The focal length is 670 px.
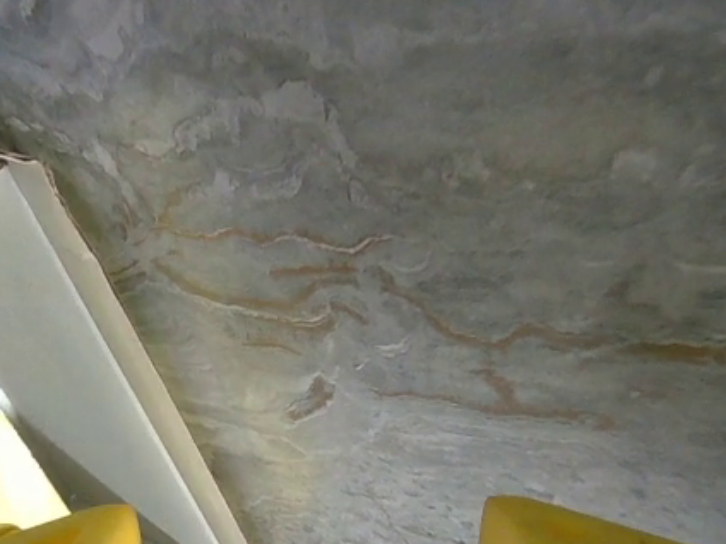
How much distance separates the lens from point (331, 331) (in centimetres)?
13.4

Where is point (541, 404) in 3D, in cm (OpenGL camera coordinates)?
(3.0, -2.2, -11.4)

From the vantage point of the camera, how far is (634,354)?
98 mm

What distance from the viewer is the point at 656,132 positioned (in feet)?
0.259

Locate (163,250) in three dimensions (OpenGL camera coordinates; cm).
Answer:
(-4.7, 0.5, -15.3)

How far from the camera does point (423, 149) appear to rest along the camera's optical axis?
0.320 feet

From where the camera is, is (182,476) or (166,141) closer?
(166,141)

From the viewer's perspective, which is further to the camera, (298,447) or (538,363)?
(298,447)

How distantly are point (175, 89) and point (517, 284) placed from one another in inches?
2.72

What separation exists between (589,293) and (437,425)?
0.049 metres

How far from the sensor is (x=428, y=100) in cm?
9.3

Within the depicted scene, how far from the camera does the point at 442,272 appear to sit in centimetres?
10.9

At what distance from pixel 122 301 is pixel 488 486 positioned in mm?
108

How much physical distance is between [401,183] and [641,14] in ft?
0.133

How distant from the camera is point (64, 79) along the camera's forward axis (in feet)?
0.448

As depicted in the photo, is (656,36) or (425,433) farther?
(425,433)

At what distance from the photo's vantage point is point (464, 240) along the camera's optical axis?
10.3 cm
